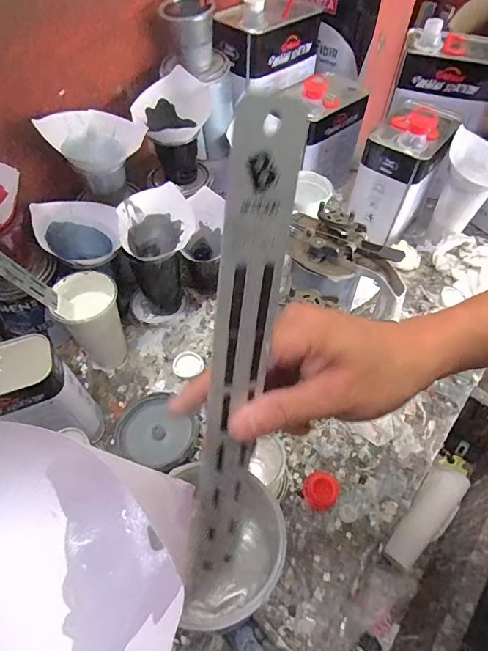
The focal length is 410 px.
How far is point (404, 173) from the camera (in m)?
0.682
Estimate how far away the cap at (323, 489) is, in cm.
50.6
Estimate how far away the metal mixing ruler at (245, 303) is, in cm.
21.8
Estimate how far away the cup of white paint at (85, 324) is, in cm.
57.7
